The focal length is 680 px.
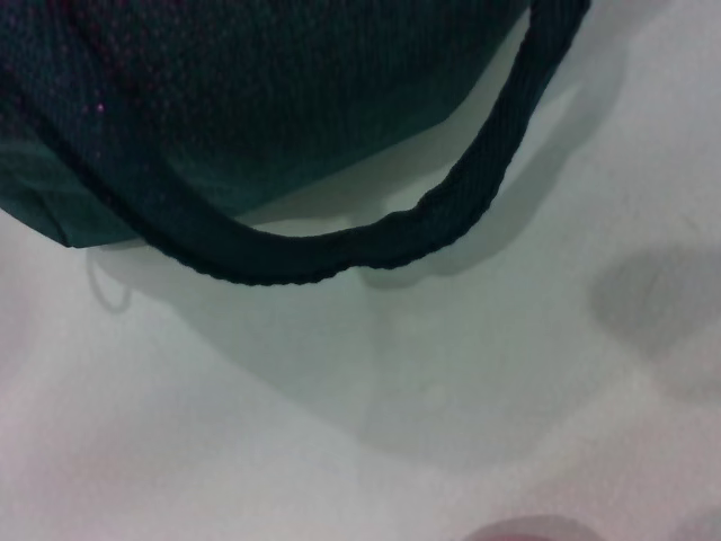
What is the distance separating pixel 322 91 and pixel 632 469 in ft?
0.508

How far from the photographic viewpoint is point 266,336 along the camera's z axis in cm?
26.4

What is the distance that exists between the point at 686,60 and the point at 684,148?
4.0cm

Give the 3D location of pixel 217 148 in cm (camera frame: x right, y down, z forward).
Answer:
(-3.6, -3.0, 16.4)

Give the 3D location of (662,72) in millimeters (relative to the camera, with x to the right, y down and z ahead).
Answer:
(115, -78, 269)

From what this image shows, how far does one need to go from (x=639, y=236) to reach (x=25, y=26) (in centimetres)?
20.4

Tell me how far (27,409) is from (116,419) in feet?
0.120

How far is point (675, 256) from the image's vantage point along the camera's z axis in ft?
0.796

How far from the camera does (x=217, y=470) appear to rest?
0.250m

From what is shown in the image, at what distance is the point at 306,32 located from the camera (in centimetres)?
15.8

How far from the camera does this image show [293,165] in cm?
18.8

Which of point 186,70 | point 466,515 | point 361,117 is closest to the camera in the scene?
point 186,70

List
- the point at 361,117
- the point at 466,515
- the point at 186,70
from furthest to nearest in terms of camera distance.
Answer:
1. the point at 466,515
2. the point at 361,117
3. the point at 186,70

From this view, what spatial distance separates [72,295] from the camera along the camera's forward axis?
10.95 inches

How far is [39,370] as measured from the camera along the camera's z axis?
0.270 meters

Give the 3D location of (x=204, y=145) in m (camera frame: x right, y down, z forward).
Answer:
(-0.038, -0.030, 0.160)

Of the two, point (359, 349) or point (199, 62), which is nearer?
point (199, 62)

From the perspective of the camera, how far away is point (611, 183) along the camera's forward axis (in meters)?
0.254

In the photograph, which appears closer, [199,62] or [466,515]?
[199,62]

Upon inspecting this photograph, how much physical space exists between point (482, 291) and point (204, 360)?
4.31 inches

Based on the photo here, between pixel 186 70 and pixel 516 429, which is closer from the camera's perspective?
pixel 186 70

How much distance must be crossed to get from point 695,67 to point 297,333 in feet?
0.609

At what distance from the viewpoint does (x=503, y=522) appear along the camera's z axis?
0.223 meters
